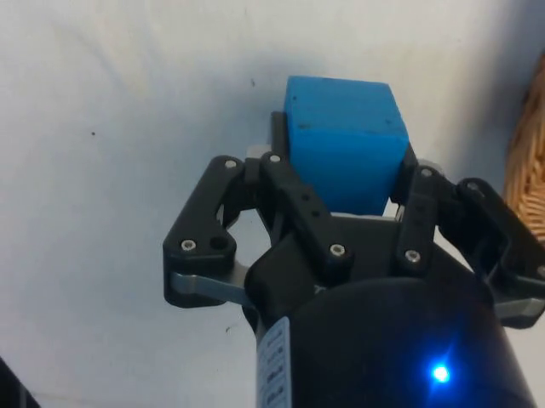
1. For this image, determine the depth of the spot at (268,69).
roughly 0.321 m
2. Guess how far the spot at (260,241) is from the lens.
roughly 0.413 m
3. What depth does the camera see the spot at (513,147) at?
roughly 0.337 m
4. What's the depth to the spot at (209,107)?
roughly 0.337 m
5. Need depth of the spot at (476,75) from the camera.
roughly 0.326 m
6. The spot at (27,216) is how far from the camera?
roughly 0.393 m
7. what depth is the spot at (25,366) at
roughly 0.515 m
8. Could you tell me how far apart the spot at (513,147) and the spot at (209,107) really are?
roughly 0.198 m
